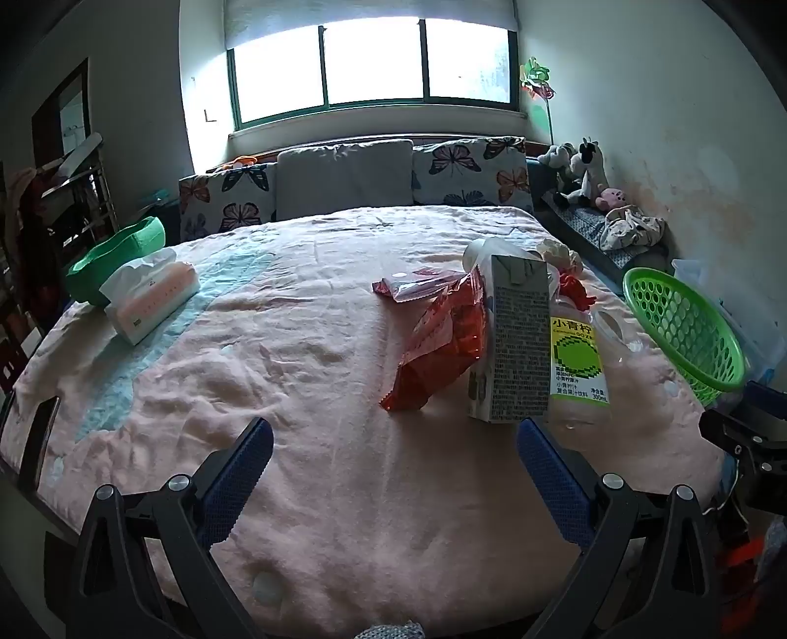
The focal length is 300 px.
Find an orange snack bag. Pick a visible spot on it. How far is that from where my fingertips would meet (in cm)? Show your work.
Where the fingertips would meet: at (391, 413), depth ≈ 13.1 cm
Orange snack bag: at (449, 335), depth ≈ 20.0 cm
Forward = object depth - fingertip depth = 20.0 - 13.1 = 6.9 cm
Right of the fingertips ≈ 3.8 cm
Down from the fingertips ≈ -3.4 cm
Total distance = √(forward² + right² + down²) = √(6.9² + 3.8² + (-3.4)²) = 8.6 cm
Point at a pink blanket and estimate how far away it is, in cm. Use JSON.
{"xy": [375, 515], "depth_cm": 17.0}
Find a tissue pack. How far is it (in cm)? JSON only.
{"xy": [148, 287], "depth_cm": 34.0}
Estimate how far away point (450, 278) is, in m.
0.273
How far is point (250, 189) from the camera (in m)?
1.090
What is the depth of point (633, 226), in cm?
78.8
